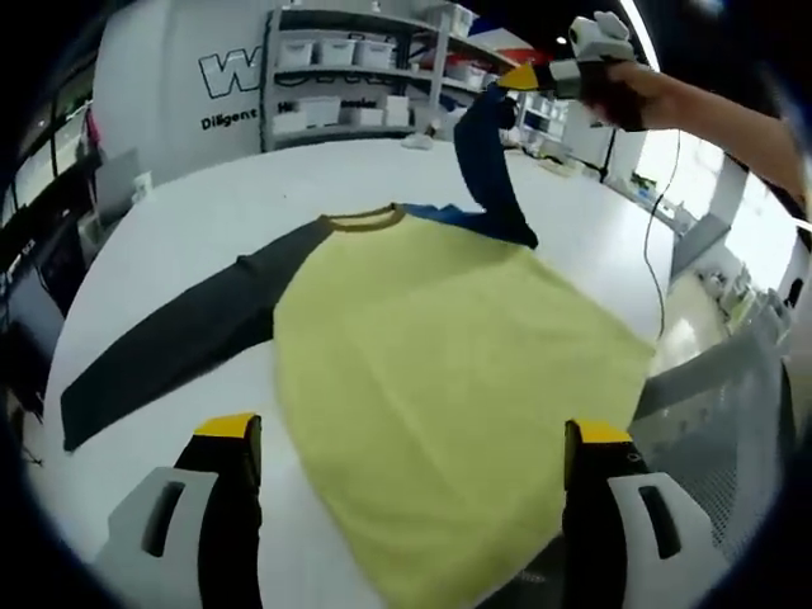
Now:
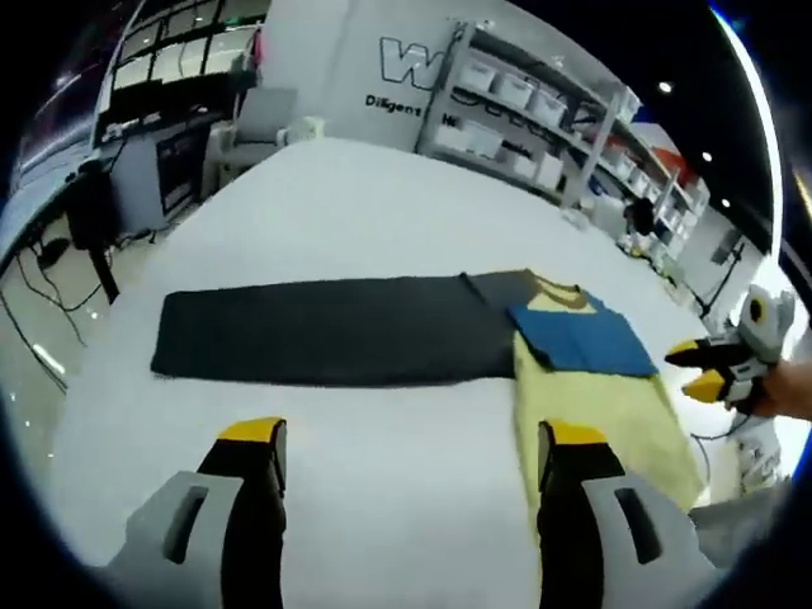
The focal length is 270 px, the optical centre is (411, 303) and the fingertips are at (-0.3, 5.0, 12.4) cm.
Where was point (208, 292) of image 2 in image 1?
[86, 370]
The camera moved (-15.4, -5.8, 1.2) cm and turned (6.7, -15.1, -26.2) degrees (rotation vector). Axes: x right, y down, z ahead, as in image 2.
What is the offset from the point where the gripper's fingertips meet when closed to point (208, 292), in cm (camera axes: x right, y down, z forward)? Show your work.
Same point in image 1: (86, 370)
Lens distortion: too large to triangulate
Depth by eye ≈ 19.4 cm
Right of the camera ≈ -18.4 cm
Down from the camera ≈ -1.0 cm
Offset = (right, down, depth) - fingertips = (-18.4, -1.0, 19.4) - (-0.3, 5.0, 12.4) = (-18.1, -6.0, 7.0) cm
Is that point where the fingertips would close? no
